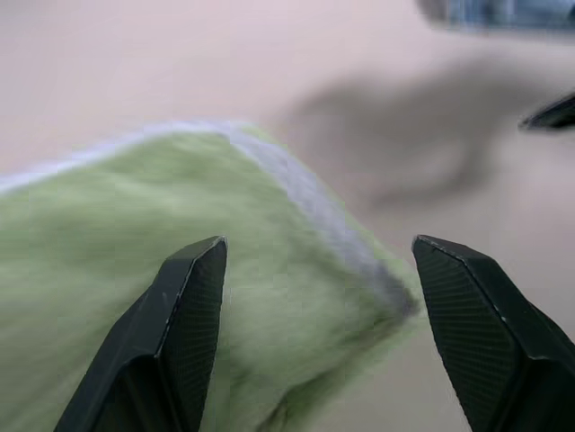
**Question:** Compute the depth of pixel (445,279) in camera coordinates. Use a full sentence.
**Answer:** Looking through the camera, pixel (445,279) is about 8.4 cm away.

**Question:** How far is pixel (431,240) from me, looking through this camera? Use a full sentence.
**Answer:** The depth at pixel (431,240) is 9.6 cm.

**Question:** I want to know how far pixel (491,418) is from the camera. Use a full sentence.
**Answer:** From the viewpoint of this photo, pixel (491,418) is 6.5 cm away.

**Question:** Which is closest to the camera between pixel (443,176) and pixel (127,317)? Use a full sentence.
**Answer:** Of pixel (443,176) and pixel (127,317), nearest the camera position is pixel (127,317).

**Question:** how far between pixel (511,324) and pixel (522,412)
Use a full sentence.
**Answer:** Pixel (511,324) and pixel (522,412) sit about 1.5 cm from each other.

